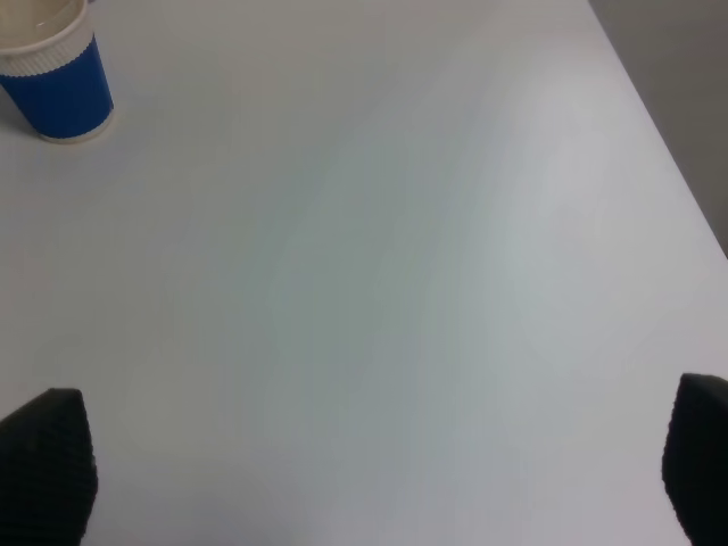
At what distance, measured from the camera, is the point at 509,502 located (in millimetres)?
318

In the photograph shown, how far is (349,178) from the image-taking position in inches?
17.56

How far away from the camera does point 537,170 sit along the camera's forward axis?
445 millimetres

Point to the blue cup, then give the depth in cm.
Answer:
(50, 74), 42.5 cm

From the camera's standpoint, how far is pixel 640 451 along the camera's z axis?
0.331 m

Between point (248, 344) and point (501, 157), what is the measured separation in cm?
20.8

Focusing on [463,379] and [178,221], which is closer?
[463,379]

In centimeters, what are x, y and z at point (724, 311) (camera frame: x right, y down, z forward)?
(19.8, 1.9, 37.8)

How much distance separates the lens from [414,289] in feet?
1.285

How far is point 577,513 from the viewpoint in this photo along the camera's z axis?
31.4cm

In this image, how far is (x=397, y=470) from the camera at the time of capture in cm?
32.9

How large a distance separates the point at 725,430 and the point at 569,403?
0.250m

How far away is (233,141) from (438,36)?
0.186 m

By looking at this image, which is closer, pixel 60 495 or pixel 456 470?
pixel 60 495

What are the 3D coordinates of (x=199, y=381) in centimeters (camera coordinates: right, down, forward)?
(-8.5, 5.5, 36.0)

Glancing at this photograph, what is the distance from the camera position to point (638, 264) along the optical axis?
1.305 feet

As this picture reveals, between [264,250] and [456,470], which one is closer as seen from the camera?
[456,470]

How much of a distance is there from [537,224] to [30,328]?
299 millimetres
